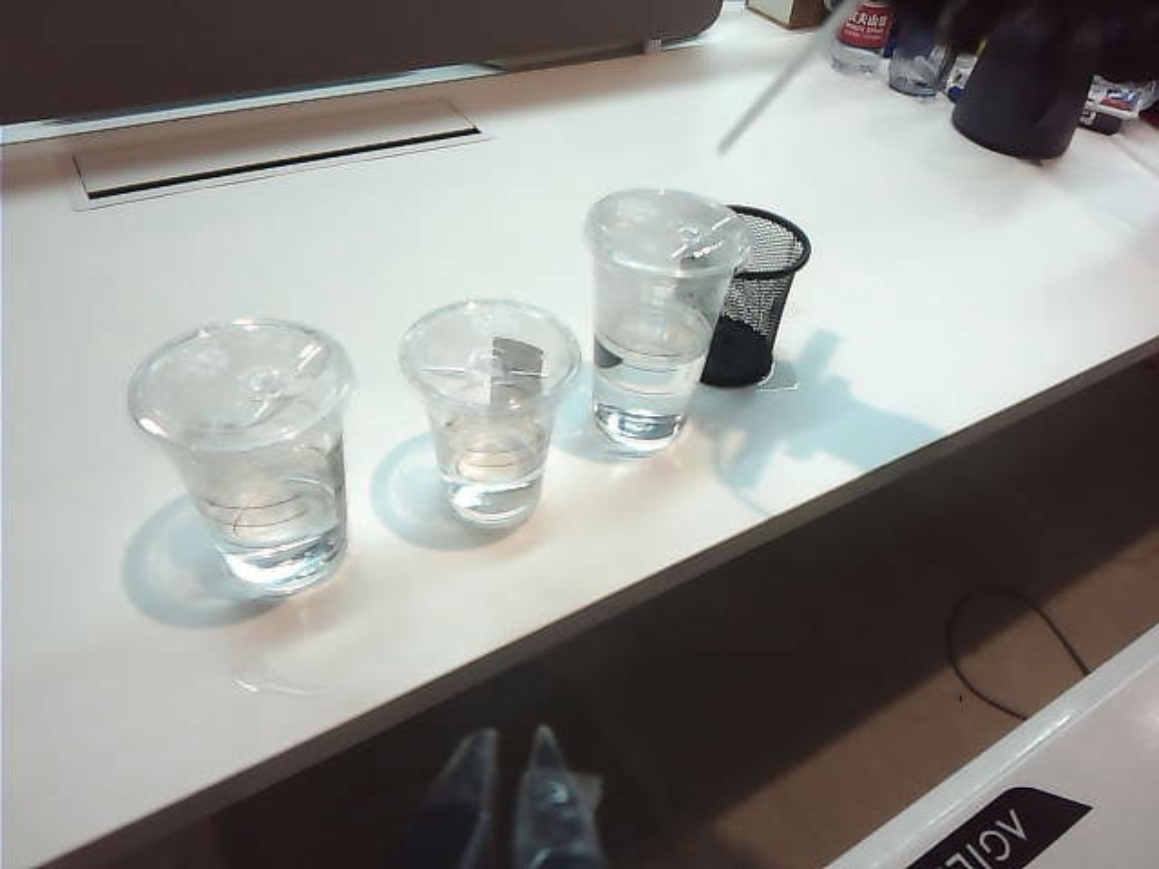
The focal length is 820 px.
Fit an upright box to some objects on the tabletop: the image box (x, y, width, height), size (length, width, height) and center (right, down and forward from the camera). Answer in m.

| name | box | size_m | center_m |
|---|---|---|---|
| clear plastic cup | [129, 320, 224, 274] | [0.086, 0.077, 0.127] | [-0.158, 0.020, 0.422] |
| clear plastic cup | [400, 301, 180, 226] | [0.084, 0.079, 0.111] | [-0.051, -0.006, 0.473] |

